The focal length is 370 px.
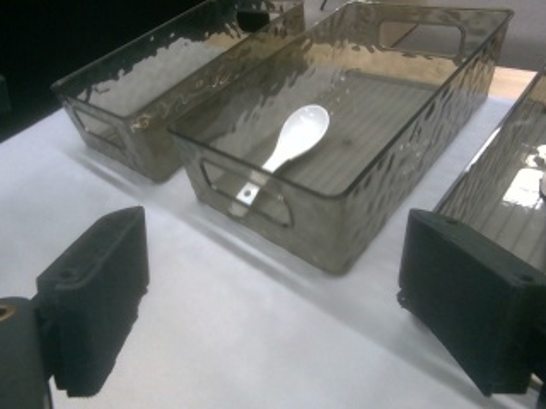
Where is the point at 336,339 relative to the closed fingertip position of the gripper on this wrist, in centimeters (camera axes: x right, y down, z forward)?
(3.9, 7.4, 11.0)

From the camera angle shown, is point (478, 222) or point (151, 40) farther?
point (151, 40)

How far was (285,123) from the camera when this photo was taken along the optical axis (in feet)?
1.153

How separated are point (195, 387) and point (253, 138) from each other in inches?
8.95

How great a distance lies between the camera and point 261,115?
35.6 centimetres

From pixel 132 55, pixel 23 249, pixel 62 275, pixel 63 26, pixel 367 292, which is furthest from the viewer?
pixel 63 26

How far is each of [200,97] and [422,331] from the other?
0.267 metres

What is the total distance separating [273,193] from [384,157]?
67 mm

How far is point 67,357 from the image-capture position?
0.062m

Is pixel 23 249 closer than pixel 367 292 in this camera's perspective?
No

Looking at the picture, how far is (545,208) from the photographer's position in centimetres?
26.8

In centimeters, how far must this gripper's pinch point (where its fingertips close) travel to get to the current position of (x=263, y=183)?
11.6

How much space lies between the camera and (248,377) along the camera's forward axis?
213mm

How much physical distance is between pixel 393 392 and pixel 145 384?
0.140 metres

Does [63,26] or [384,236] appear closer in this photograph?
[384,236]

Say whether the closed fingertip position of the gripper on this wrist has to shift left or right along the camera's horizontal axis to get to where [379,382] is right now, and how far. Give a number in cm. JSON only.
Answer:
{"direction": "right", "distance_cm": 5.8}

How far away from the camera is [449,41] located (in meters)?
0.366

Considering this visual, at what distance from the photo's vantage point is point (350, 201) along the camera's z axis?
0.208 meters

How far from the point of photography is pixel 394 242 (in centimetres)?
26.7

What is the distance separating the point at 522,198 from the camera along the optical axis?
27.7 cm

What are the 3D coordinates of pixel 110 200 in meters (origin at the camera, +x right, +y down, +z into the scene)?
(-0.158, -0.004, 0.346)

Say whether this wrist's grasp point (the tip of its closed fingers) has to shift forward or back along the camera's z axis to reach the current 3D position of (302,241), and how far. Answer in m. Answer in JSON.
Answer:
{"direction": "forward", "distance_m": 0.133}

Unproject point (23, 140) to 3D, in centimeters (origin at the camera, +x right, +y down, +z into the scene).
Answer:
(-32.7, -8.4, 45.6)

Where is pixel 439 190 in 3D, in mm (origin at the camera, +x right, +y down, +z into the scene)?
(126, -11, 295)

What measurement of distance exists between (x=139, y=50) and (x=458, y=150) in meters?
0.365

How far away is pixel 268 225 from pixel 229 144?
0.107 meters

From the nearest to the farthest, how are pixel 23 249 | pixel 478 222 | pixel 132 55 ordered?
1. pixel 478 222
2. pixel 23 249
3. pixel 132 55
